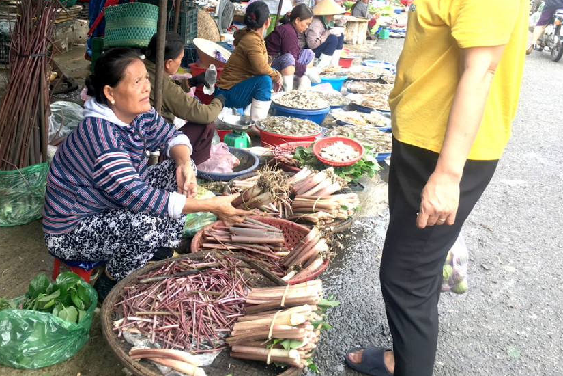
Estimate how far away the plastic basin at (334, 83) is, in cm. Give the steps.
Edges: (320, 79), (347, 78)
True span ≈ 35.9 cm
Apparent span = √((347 − 320)² + (79 − 78)²) = 27 px
Focal length ≈ 500 px
Distance from the camera = focal length × true span ÷ apparent span = 500 × 35.9 ÷ 27 = 664.8 cm
